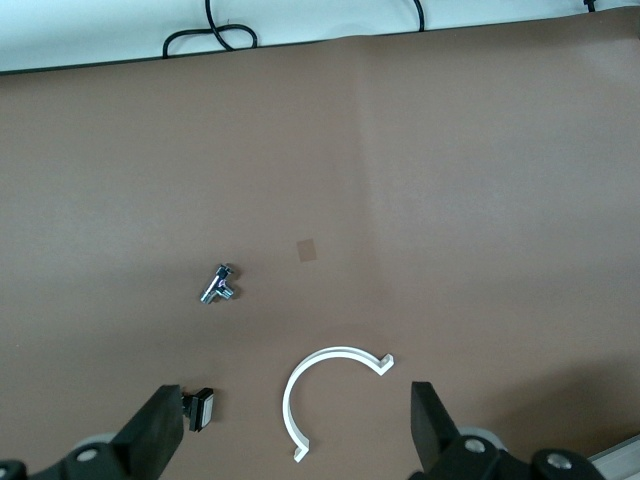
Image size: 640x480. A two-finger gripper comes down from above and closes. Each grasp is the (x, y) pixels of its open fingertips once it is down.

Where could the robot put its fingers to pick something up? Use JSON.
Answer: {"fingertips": [[293, 359], [310, 375]]}

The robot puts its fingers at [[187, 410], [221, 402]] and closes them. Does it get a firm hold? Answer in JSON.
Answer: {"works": true}

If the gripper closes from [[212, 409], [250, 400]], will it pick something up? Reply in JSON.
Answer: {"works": false, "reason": "finger_hits_object"}

